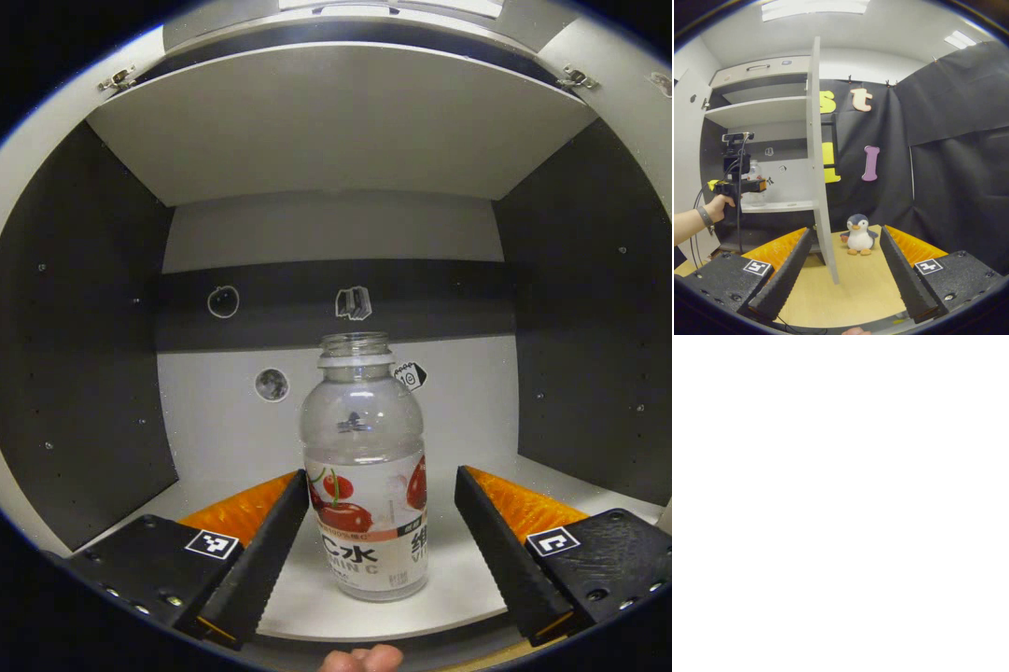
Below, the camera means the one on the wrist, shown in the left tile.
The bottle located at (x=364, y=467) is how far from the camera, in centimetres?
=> 10.9 centimetres
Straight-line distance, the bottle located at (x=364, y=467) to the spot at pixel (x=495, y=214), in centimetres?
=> 40.2 centimetres
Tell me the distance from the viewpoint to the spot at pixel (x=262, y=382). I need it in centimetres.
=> 32.5 centimetres
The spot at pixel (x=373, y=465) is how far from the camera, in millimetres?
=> 109 millimetres
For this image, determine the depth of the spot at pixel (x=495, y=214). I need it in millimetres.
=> 341 millimetres
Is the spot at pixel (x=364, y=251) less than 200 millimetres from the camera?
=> nope
